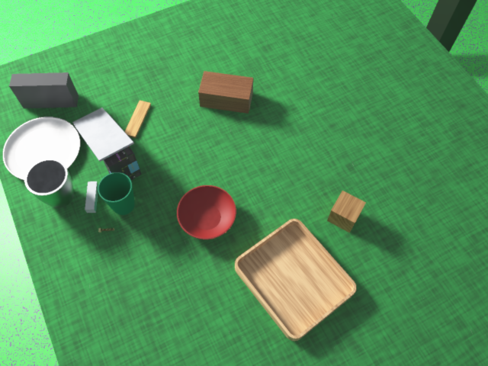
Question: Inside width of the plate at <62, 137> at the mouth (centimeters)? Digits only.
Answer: 16.0

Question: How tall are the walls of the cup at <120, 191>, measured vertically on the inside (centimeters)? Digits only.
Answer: 7.9

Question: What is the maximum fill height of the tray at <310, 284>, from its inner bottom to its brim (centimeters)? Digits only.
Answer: 2.0

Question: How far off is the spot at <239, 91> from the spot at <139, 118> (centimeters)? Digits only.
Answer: 23.7

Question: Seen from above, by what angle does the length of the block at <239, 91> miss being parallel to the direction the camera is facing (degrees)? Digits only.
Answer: 81

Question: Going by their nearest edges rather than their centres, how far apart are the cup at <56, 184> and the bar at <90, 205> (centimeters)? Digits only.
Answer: 2.6

